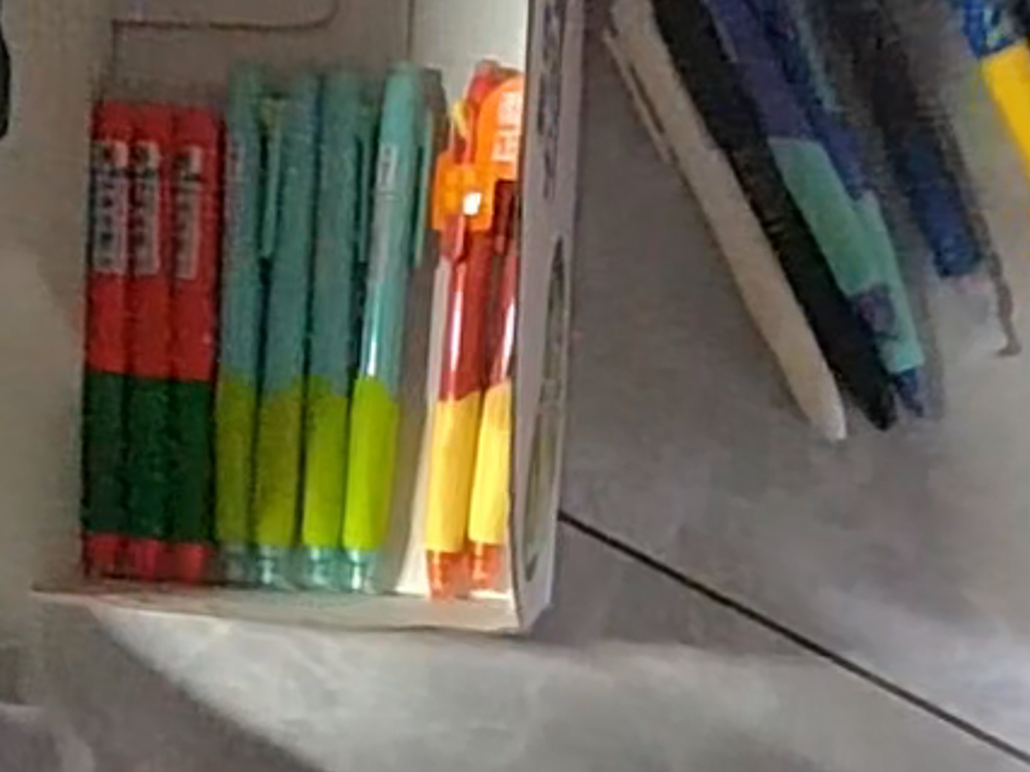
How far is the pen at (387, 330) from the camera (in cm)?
40.6
